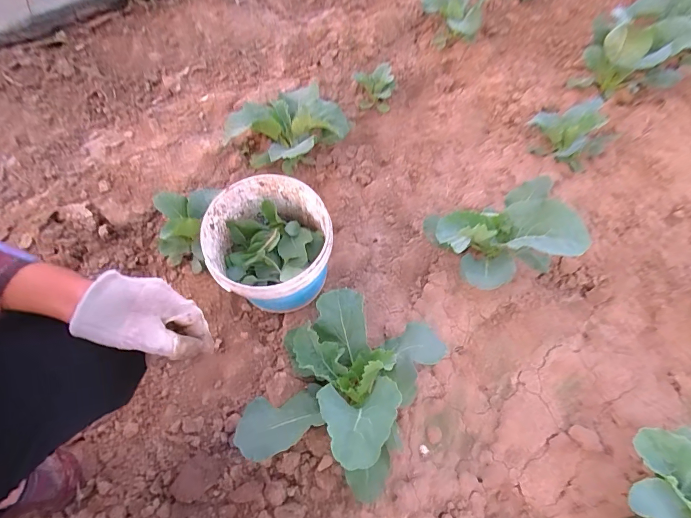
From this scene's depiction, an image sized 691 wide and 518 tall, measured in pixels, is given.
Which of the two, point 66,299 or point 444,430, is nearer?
point 66,299

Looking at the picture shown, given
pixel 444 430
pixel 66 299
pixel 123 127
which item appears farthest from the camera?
pixel 123 127

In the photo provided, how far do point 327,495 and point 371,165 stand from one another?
742 mm

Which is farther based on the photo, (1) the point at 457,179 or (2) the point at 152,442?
(1) the point at 457,179

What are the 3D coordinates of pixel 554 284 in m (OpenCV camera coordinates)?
(0.458, 0.057, 0.815)

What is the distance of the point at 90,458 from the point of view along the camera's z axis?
613 millimetres

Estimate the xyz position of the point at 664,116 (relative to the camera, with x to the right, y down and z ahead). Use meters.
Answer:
(0.931, -0.417, 1.084)

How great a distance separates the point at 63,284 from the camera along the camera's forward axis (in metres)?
0.335

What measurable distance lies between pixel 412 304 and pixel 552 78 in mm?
988

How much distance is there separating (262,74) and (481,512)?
1.158 metres

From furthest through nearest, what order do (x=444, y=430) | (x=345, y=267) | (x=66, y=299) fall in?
(x=345, y=267), (x=444, y=430), (x=66, y=299)

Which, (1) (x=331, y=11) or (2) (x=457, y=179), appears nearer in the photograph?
(2) (x=457, y=179)

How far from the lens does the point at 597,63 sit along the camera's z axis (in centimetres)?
115.9

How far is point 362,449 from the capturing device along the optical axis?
1.511ft

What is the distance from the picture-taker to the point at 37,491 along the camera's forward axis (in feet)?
1.837

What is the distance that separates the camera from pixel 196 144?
897 mm

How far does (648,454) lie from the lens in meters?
0.521

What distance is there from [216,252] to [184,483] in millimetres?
376

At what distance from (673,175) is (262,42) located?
1209 mm

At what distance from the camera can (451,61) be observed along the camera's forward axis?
4.022 feet

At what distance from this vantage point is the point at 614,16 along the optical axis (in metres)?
1.028

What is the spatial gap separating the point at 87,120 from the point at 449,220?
0.932 m

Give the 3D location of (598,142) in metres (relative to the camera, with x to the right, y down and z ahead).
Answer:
(0.662, -0.304, 0.971)
